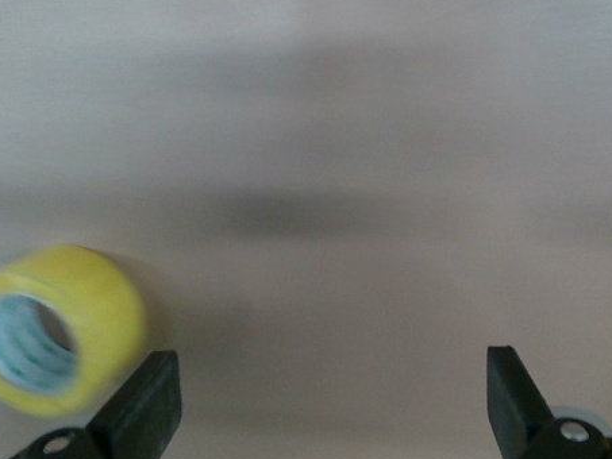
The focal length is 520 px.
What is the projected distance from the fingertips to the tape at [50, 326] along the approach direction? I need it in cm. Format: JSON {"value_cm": 18.8}
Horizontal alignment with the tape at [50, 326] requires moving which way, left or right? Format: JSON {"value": "left"}
